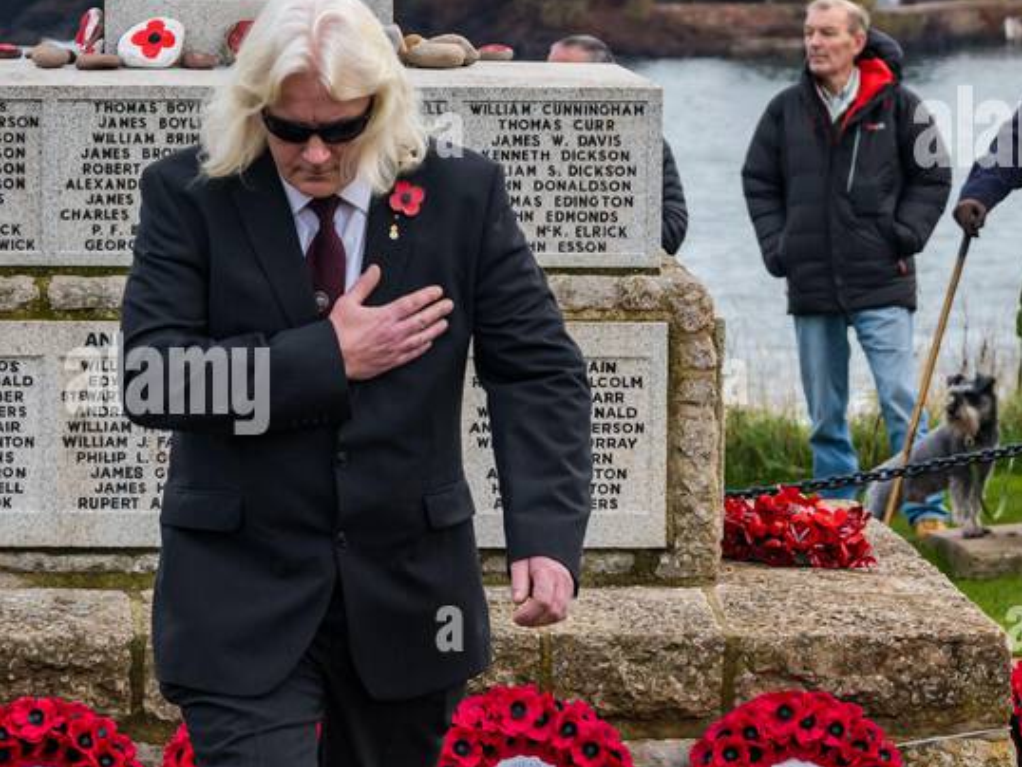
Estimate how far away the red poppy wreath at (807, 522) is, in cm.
971.9
